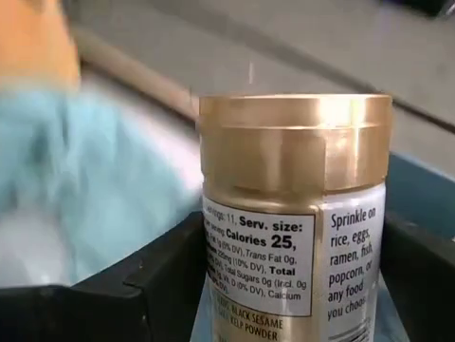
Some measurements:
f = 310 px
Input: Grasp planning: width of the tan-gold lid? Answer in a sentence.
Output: The physical width of the tan-gold lid comes out to 24 mm.
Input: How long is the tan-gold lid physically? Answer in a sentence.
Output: The actual length of the tan-gold lid is close to 53 mm.
